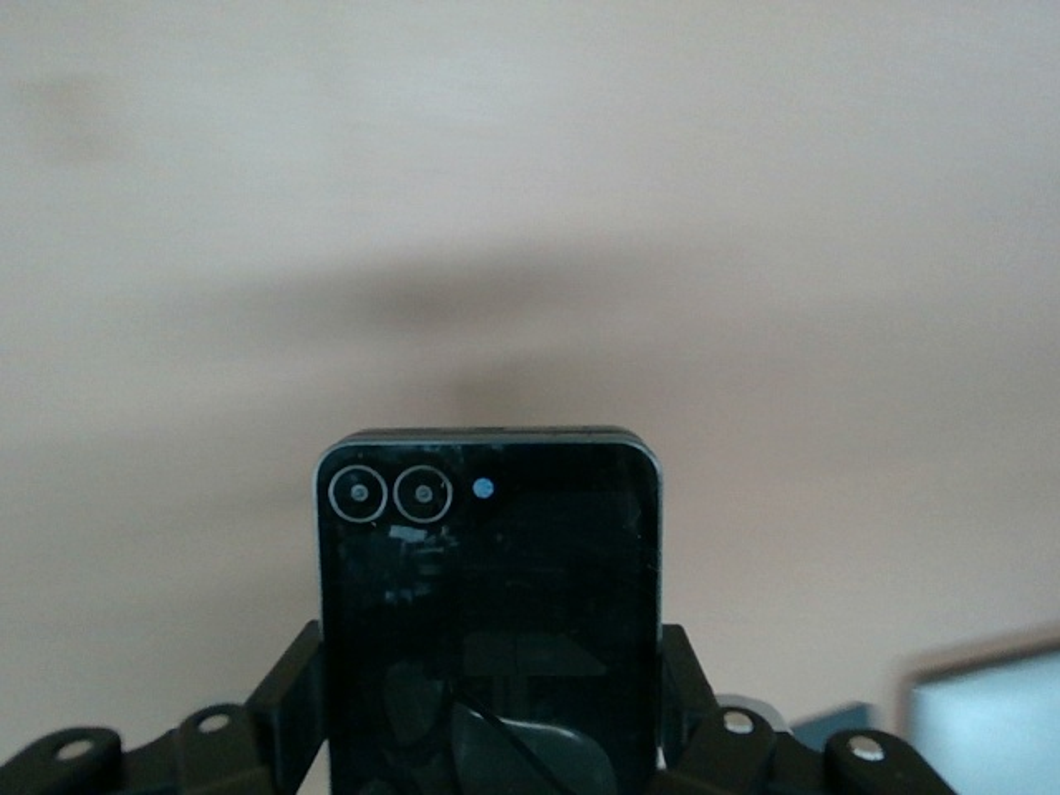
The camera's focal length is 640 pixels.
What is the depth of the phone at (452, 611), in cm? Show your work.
Physical size: about 7.0 cm
Opposite edges: (322, 611), (658, 611)
Size in pixels = 658 - 322 = 336 px
Distance = focal length * physical size / size in pixels = 640 * 7.0 / 336 = 13.3 cm
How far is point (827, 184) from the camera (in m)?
0.291
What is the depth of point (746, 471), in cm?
33.3
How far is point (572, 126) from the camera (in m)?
0.267
